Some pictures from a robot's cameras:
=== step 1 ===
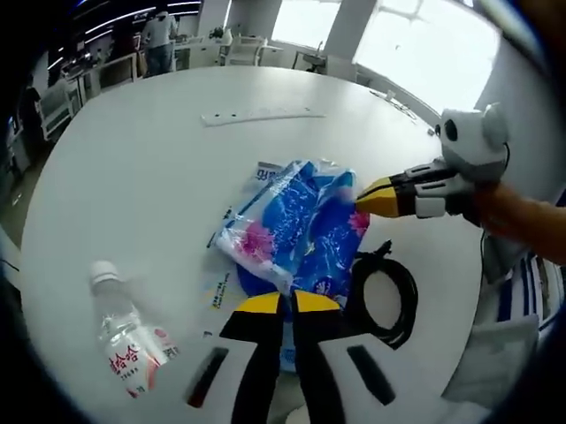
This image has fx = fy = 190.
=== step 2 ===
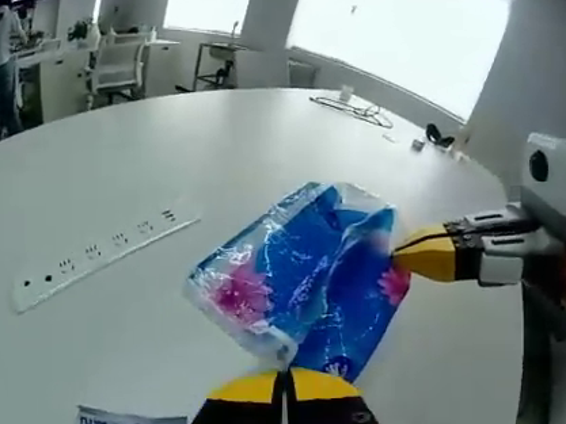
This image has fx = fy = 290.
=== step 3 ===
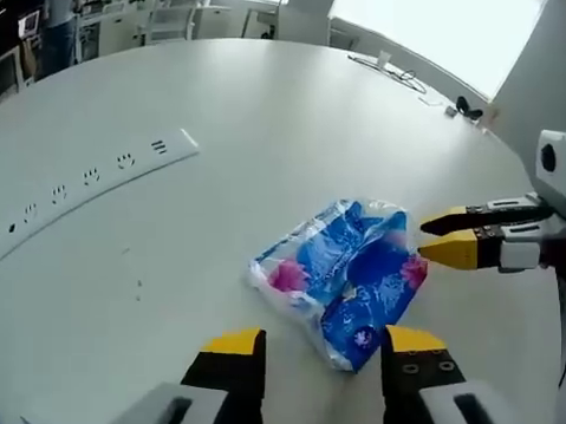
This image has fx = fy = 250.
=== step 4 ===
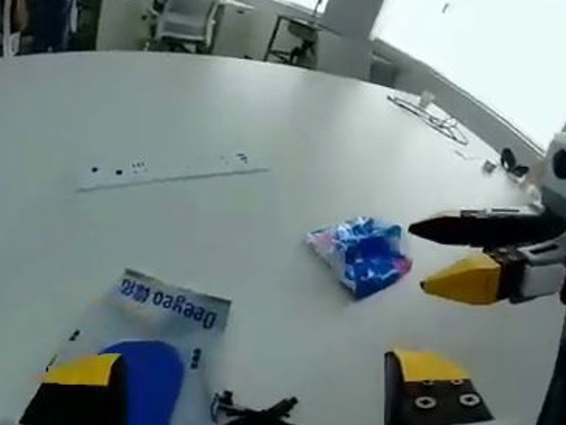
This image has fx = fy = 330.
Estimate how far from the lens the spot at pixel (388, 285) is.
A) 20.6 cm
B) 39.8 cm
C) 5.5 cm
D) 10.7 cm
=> B)
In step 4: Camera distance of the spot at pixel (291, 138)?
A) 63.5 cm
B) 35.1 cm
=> A)
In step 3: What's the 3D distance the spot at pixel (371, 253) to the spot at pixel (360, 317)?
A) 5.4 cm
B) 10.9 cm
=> A)
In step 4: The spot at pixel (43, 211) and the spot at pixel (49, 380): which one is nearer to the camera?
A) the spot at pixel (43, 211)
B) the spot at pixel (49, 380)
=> B)
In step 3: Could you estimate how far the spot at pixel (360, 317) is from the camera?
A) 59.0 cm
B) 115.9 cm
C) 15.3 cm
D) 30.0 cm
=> C)
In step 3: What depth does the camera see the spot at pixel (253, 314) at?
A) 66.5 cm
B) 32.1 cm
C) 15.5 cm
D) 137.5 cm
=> C)
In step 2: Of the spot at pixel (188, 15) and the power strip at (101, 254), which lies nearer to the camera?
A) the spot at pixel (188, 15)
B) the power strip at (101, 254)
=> B)
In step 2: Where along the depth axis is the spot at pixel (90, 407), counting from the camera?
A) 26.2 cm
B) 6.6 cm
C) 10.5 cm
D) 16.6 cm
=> D)
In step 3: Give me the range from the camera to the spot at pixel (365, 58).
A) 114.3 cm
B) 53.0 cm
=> A)
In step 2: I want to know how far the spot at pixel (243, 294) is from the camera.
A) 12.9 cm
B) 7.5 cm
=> A)
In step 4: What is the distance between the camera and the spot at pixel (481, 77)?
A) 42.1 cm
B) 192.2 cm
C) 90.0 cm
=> B)
